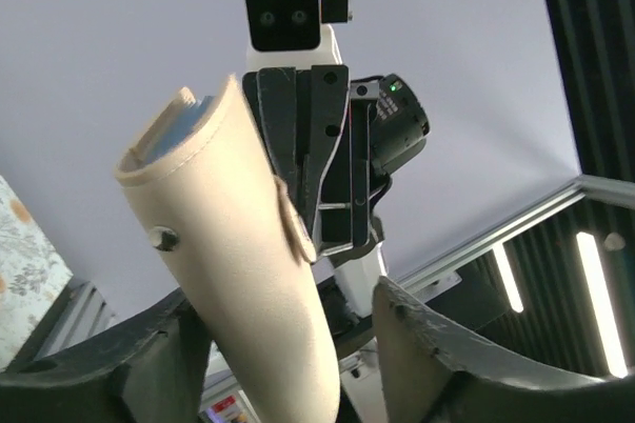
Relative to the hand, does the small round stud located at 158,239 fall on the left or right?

left

